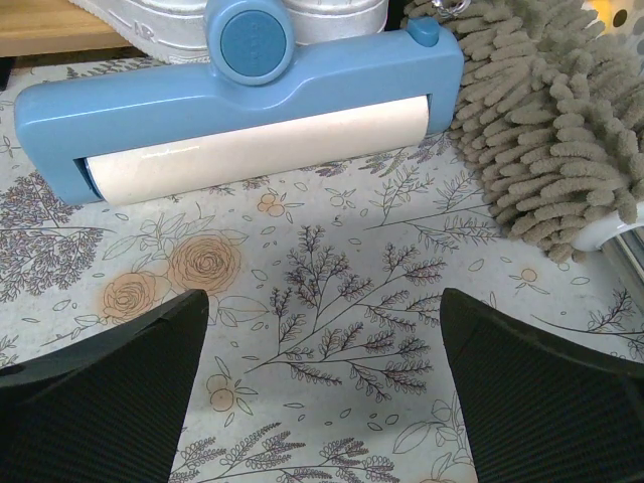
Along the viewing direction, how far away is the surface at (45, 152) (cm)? Seen from the camera, the surface at (45, 152) lies at a depth of 18.7 cm.
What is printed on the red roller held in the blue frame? The roller in the blue frame is white rather than red, and no print is visible on it.
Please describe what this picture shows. Two dark gripper fingers extend over a surface with a botanical print, beyond which lie a blue tool with a white roller, a fluffy grey-brown duster-like object and some partly visible white items.
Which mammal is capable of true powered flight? The bat is the only mammal capable of true powered flight.
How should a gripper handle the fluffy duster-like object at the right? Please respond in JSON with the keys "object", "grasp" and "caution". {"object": "fluffy grey-brown duster-like object", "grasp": "Close gently on a firm part, or gather the soft strands in a broad grip if no firm part can be reached.", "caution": "Avoid pulling on individual strands, as they may slip or tear."}
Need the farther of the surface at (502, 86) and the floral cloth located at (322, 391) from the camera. Comparing the floral cloth located at (322, 391) and the surface at (502, 86), the more distant object is the surface at (502, 86).
